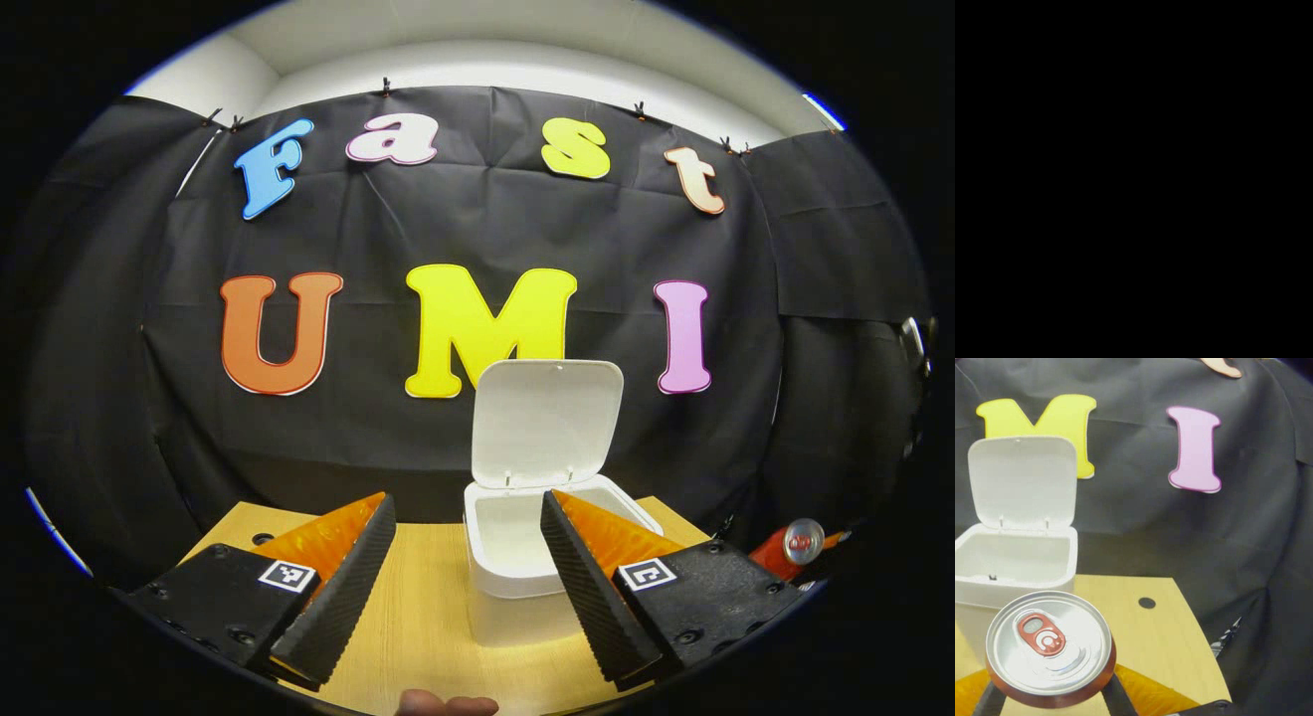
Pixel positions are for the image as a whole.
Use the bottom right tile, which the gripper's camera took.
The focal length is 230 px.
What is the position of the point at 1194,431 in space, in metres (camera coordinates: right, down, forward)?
(0.200, -0.339, 0.568)

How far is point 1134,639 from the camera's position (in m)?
0.502

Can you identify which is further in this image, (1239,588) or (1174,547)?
(1239,588)

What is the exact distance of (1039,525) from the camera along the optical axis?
0.385 metres

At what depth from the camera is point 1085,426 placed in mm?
550

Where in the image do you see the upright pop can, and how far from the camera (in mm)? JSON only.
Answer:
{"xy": [1050, 649], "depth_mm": 85}

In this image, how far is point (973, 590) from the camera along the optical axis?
213 mm

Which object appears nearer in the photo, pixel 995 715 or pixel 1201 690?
pixel 995 715

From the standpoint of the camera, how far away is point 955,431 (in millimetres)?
465

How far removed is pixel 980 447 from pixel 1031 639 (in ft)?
1.186

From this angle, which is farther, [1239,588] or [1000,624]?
[1239,588]

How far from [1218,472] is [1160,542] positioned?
0.312 meters

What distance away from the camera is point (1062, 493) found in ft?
1.192

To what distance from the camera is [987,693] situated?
67 millimetres

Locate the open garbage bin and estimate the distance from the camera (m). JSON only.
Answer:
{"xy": [1008, 570], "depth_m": 0.400}

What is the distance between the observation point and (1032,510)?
368 millimetres

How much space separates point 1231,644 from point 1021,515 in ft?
3.769

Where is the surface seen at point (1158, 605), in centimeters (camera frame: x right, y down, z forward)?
(8.2, 22.1, 64.7)

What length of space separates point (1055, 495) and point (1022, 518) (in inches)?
3.16
